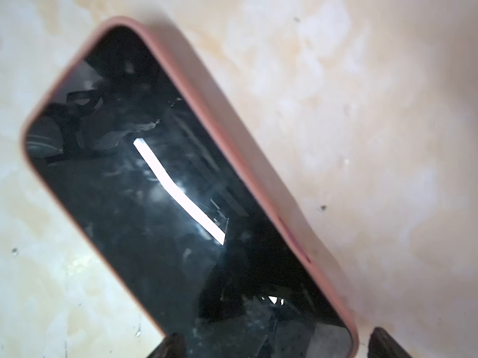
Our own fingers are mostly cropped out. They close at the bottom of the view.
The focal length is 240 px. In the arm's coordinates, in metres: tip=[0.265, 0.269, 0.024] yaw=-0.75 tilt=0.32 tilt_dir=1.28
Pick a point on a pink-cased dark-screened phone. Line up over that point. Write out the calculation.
Pink-cased dark-screened phone: pixel (135, 143)
Spot straight below the gripper: (274, 330)
Gap right in the image ≈ -0.054 m
Gap up in the image ≈ 0.071 m
Image right, in the arm's axes = (cos(yaw), sin(yaw)) = (cos(-0.75), sin(-0.75)) = (0.732, -0.682)
Image up, in the arm's axes = (-sin(yaw), cos(yaw)) = (0.682, 0.732)
Move = gap right × image right + gap up × image up = -0.054 × (0.732, -0.682) + 0.071 × (0.682, 0.732) = (0.009, 0.089) m
New position = tip + move = (0.265, 0.269) + (0.009, 0.089) = (0.274, 0.358) m
Length of the move = √(0.009² + 0.089²) = 0.089 m
Already lined up (within 0.02 m)? 0.089 ≥ 0.02, so no
